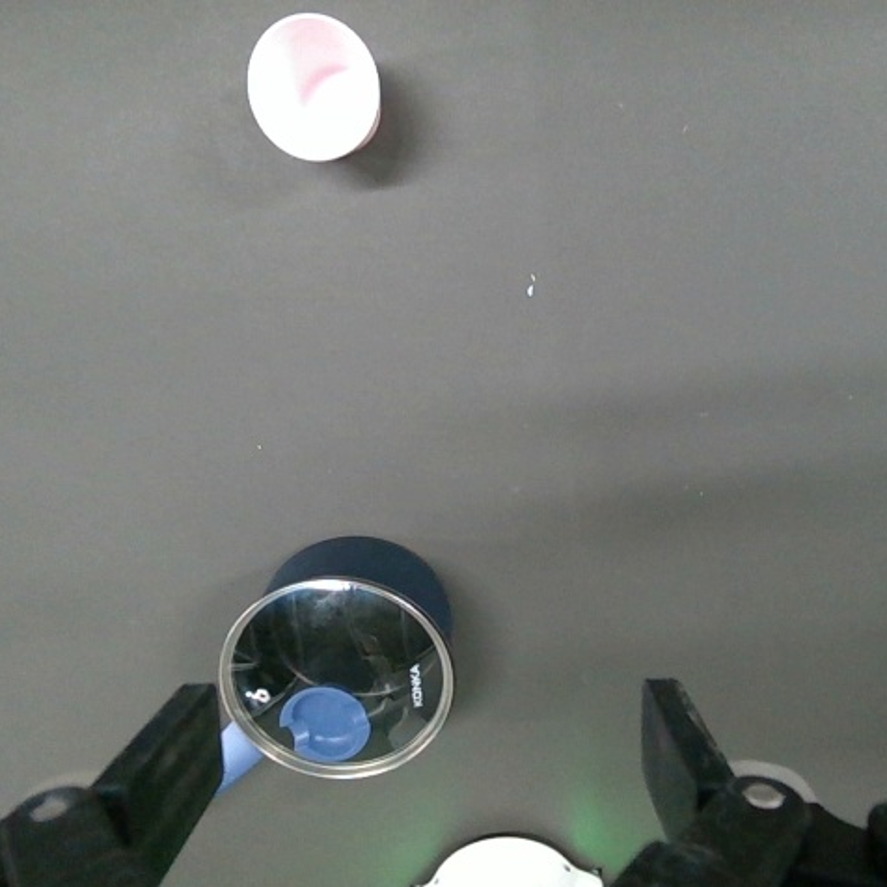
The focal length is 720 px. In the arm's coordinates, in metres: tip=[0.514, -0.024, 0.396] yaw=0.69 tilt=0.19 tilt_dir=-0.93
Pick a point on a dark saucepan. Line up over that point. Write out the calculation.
Dark saucepan: pixel (338, 677)
Where the gripper would land: (469, 394)
Gap right in the picture ≈ -0.100 m
Gap up in the picture ≈ -0.194 m
Picture right, in the arm's axes = (cos(yaw), sin(yaw)) = (cos(0.69), sin(0.69)) = (0.771, 0.637)
Picture up, in the arm's axes = (-sin(yaw), cos(yaw)) = (-0.637, 0.771)
Move = gap right × picture right + gap up × picture up = -0.100 × (0.771, 0.637) + (-0.194) × (-0.637, 0.771) = (0.046, -0.213) m
Target = tip + move = (0.514, -0.024) + (0.046, -0.213) = (0.560, -0.237) m
Length of the move = √(0.046² + (-0.213)²) = 0.218 m
Already lined up (within 0.02 m)? 0.218 ≥ 0.02, so no
